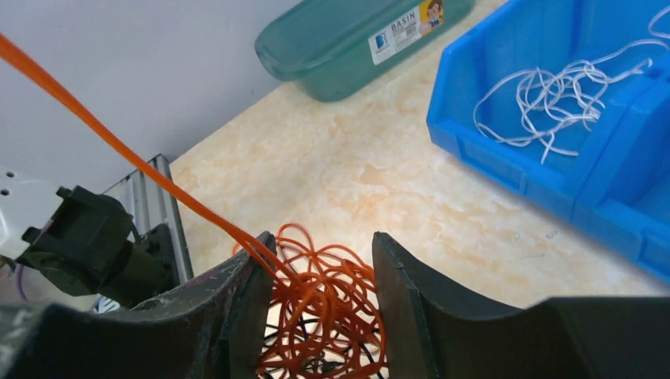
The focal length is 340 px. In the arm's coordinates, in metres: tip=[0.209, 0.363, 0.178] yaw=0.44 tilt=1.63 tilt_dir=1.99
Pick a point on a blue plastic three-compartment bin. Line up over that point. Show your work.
Blue plastic three-compartment bin: at (604, 189)
Where the gripper would land: (410, 360)
Offset right in the picture ≈ 0.152 m
Offset up in the picture ≈ 0.062 m
Picture right, in the arm's axes = (cos(yaw), sin(yaw)) = (cos(0.44), sin(0.44)) = (0.905, 0.426)
Picture up, in the arm's axes = (-sin(yaw), cos(yaw)) = (-0.426, 0.905)
Move = offset right × picture right + offset up × picture up = 0.152 × (0.905, 0.426) + 0.062 × (-0.426, 0.905) = (0.111, 0.121) m
Target = tip + move = (0.209, 0.363) + (0.111, 0.121) = (0.320, 0.484) m
Length of the move = √(0.111² + 0.121²) = 0.164 m
Already lined up (within 0.02 m)? 0.164 ≥ 0.02, so no
